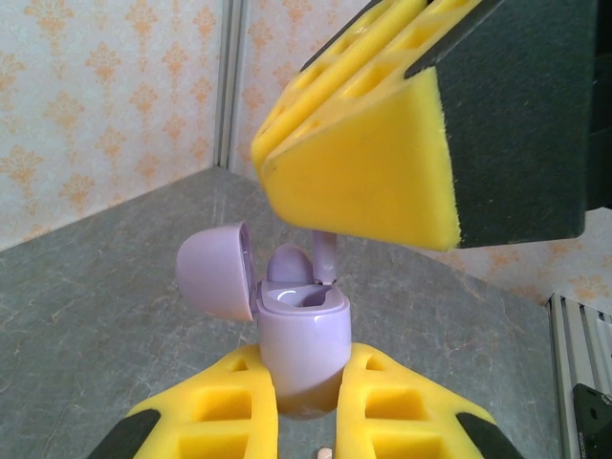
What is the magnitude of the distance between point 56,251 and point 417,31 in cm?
58.1

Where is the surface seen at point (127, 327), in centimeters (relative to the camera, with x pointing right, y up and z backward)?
(-20.2, -11.3, -43.5)

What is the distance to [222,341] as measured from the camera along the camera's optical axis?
17.48 inches

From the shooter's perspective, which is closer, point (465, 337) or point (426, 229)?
point (426, 229)

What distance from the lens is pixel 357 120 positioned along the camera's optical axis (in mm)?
66

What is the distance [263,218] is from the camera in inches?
27.43

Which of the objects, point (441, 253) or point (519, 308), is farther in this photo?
point (441, 253)

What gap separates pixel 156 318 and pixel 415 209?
44.5cm

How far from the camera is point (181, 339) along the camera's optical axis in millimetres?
435

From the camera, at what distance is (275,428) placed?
5.8 centimetres

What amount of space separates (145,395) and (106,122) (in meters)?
0.436

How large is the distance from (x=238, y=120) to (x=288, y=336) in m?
0.817

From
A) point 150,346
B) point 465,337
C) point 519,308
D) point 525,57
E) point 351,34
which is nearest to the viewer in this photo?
point 525,57

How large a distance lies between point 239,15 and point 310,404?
788 mm

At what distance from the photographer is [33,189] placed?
1.762 ft

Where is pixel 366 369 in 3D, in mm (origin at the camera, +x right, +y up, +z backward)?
(14, -30, -80)

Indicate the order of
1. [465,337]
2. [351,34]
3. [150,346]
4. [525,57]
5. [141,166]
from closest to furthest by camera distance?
[525,57] < [351,34] < [150,346] < [465,337] < [141,166]

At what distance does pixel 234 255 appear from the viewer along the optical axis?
7.5 centimetres

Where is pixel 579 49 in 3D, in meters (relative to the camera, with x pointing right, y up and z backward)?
(0.045, 0.029, -0.061)

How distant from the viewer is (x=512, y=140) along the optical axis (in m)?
0.065

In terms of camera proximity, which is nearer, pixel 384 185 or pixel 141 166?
pixel 384 185

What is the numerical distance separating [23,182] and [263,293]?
58.5 cm

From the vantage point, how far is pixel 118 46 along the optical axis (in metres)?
0.565
